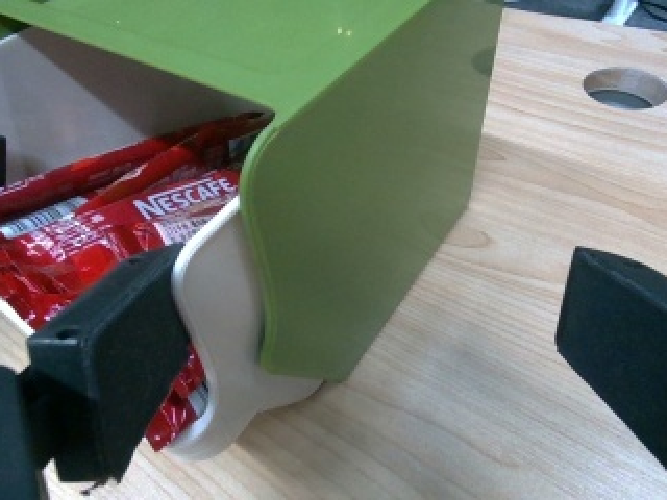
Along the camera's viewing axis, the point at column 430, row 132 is 6.1 inches out.
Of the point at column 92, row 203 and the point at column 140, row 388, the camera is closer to the point at column 140, row 388.
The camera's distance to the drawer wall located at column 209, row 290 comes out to 3.4 inches.
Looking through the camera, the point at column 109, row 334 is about 2.5 inches away.
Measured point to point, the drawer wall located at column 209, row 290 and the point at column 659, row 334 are 3.0 inches apart.
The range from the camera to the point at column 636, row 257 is 8.3 inches.
